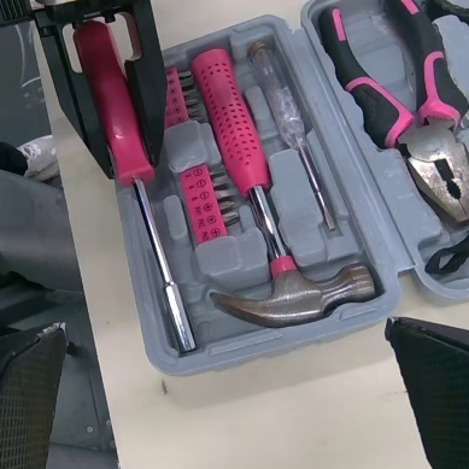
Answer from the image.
the pink perforated handle at (x=240, y=144) breadth: 0.02 metres
range to the pink perforated handle at (x=240, y=144): 0.25 metres
sensor-to-hammer distance: 0.22 metres
